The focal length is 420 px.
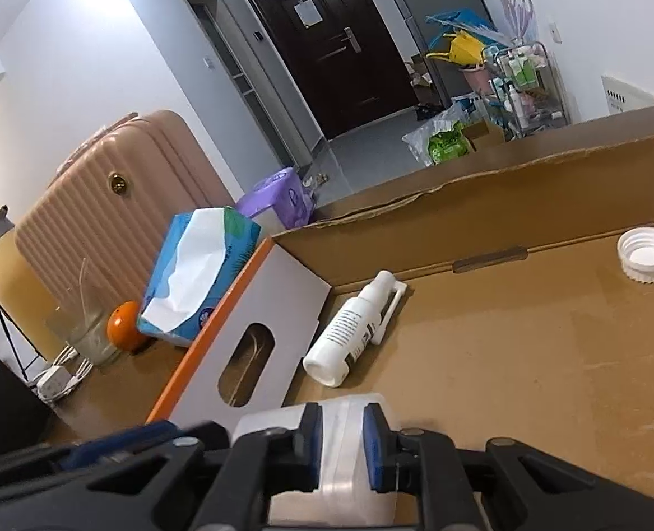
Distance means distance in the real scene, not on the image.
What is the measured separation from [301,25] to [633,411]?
4825 millimetres

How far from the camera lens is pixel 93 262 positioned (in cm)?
50.7

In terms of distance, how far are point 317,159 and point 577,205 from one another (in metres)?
4.13

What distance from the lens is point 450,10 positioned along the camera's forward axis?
2359 millimetres

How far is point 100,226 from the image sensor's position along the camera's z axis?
476 millimetres

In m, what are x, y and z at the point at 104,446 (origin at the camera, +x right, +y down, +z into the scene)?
(-0.100, 0.077, 0.153)

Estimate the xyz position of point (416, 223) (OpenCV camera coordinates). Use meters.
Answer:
(0.065, -0.032, 0.300)

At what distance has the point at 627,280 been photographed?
212 mm

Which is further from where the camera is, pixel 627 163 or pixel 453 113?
pixel 453 113

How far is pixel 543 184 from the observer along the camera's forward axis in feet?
0.82

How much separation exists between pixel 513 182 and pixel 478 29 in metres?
2.11

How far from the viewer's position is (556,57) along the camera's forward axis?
4.764ft

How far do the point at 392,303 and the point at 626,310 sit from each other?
0.16 meters

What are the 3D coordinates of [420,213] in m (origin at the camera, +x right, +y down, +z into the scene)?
(0.067, -0.038, 0.294)

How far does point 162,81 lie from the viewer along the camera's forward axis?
7.980 ft

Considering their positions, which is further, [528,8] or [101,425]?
[528,8]

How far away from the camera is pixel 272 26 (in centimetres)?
413.4

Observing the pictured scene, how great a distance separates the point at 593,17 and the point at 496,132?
1.09 m

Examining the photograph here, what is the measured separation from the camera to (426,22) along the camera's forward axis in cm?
242.3

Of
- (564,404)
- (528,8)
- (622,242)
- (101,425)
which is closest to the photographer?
(564,404)

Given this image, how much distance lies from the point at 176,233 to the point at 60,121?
3.15 metres

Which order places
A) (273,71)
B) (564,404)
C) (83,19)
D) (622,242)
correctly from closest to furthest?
(564,404), (622,242), (83,19), (273,71)

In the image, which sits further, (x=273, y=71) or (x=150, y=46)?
(x=273, y=71)
